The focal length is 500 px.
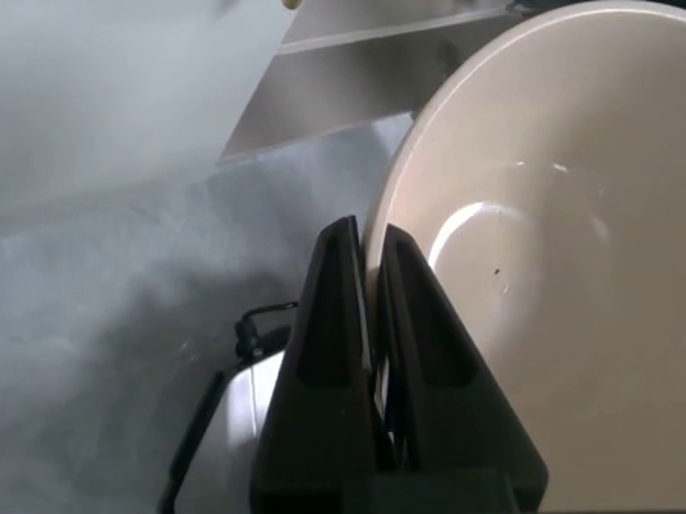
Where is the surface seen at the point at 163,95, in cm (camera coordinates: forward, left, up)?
(38.6, 14.2, 12.8)

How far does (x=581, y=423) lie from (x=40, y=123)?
0.381m

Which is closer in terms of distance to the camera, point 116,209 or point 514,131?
point 514,131

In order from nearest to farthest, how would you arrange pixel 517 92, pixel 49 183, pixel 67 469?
1. pixel 517 92
2. pixel 49 183
3. pixel 67 469

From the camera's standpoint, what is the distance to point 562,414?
0.545 ft

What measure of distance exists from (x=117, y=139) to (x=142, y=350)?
399 mm

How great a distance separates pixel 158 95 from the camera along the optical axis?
1.254 ft

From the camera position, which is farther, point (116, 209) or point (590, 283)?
point (116, 209)

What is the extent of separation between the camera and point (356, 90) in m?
0.772

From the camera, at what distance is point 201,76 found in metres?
0.384

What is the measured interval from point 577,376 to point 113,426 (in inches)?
27.75

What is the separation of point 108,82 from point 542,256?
11.88 inches

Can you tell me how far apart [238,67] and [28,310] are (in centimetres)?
50.6

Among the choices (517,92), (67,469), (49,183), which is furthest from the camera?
(67,469)

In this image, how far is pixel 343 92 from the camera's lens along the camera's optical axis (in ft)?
2.499

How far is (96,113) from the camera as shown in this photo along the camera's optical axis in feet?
1.212

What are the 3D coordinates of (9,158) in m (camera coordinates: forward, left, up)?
(0.382, 0.264, 0.078)

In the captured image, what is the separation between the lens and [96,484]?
2.250 feet

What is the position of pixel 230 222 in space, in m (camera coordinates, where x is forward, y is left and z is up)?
(0.816, 0.187, 0.057)

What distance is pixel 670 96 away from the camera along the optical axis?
14.2 cm

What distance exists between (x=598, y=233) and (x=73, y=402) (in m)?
0.729

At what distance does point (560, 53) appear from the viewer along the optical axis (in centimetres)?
13.0
